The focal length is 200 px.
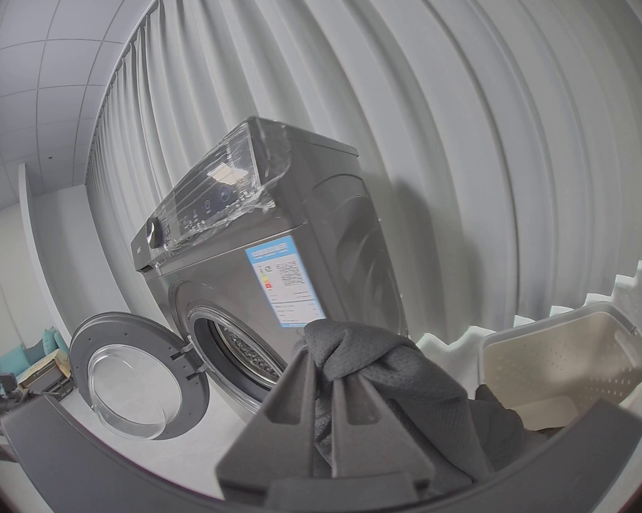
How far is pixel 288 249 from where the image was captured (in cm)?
20.4

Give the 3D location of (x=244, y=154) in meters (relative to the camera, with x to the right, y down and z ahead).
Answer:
(-0.077, -0.102, 0.179)

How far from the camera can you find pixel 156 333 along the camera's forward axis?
0.44 m

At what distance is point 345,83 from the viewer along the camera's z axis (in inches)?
22.70

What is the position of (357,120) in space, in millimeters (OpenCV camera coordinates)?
(131, -475, 609)

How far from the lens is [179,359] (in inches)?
18.12

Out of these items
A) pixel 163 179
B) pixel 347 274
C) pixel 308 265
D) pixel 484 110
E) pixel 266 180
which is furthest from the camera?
pixel 163 179

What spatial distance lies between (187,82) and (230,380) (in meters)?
1.43

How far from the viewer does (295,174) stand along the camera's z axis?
0.21 meters

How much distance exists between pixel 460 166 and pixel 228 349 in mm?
956

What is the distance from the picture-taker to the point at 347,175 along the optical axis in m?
0.38

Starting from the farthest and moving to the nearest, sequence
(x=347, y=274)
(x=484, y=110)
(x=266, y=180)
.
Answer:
(x=484, y=110)
(x=347, y=274)
(x=266, y=180)

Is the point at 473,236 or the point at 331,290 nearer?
the point at 331,290

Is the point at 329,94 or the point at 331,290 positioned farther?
the point at 329,94

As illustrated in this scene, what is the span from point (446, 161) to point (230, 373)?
38.36 inches

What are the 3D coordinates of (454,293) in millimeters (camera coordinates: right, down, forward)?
(503, 147, 677)

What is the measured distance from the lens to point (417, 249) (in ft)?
2.29

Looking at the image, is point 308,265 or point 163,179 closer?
point 308,265

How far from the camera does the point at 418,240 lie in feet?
2.22

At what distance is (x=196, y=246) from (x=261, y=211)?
0.15 metres

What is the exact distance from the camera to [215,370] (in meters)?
0.49

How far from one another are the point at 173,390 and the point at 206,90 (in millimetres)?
1290

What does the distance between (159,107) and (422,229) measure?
1.62 m
